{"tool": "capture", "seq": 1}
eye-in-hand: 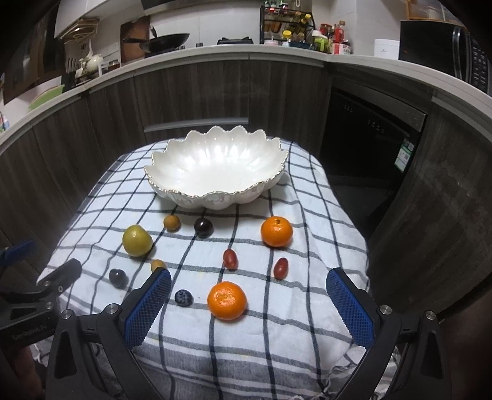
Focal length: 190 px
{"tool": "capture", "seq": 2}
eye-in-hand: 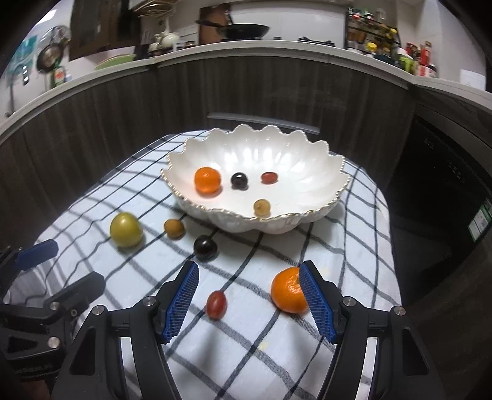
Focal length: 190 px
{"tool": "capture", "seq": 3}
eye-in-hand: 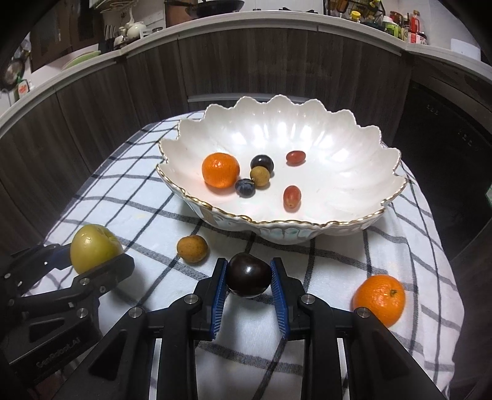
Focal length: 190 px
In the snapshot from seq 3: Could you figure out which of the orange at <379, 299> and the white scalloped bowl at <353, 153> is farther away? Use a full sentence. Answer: Between the orange at <379, 299> and the white scalloped bowl at <353, 153>, the greater distance from the camera belongs to the white scalloped bowl.
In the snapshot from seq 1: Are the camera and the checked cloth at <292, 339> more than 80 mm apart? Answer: yes
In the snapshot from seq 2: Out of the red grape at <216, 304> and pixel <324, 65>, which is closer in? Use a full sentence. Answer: Comparing how far the red grape at <216, 304> and pixel <324, 65> are from the camera, the nearer is the red grape at <216, 304>.
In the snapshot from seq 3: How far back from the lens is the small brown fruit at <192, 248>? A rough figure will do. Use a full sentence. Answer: Relative to the camera, the small brown fruit at <192, 248> sits at a depth of 155 mm.
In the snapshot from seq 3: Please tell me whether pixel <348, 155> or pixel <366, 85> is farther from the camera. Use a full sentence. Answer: From the camera's viewpoint, the farther of pixel <348, 155> and pixel <366, 85> is pixel <366, 85>.
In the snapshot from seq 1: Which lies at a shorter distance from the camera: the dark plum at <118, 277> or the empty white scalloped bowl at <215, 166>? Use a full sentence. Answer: Comparing how far the dark plum at <118, 277> and the empty white scalloped bowl at <215, 166> are from the camera, the nearer is the dark plum.
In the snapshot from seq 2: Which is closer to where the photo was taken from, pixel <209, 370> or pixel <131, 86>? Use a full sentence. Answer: For pixel <209, 370> versus pixel <131, 86>, closer to the camera is pixel <209, 370>.
